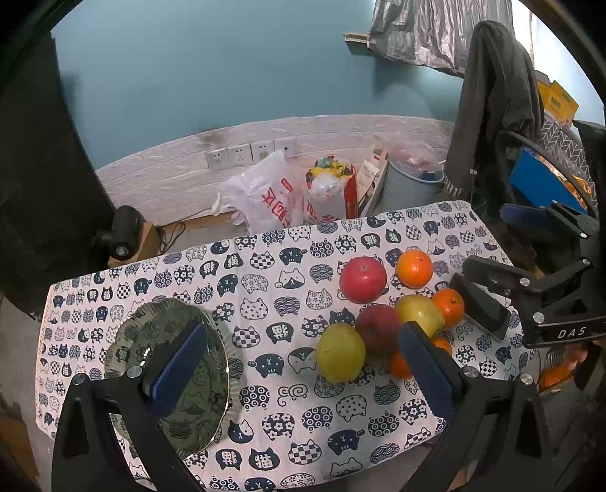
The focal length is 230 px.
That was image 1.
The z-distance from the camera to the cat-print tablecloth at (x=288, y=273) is 38.7 centimeters.
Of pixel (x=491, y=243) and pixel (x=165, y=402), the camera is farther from pixel (x=491, y=243).
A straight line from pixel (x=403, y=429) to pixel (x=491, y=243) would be 43.2 centimeters long.
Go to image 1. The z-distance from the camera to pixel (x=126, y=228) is 72.4 centimeters.
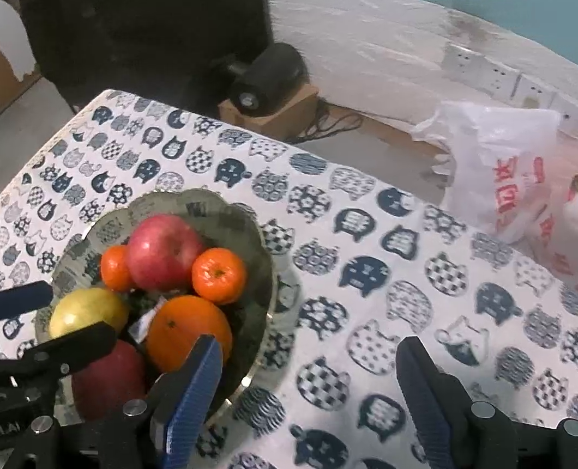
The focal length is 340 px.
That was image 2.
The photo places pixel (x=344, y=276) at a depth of 27.0 centimeters.
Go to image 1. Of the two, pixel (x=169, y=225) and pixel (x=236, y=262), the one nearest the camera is pixel (x=236, y=262).
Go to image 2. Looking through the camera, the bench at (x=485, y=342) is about 23.4 centimeters away.
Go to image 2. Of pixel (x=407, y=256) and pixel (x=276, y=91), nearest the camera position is pixel (x=407, y=256).
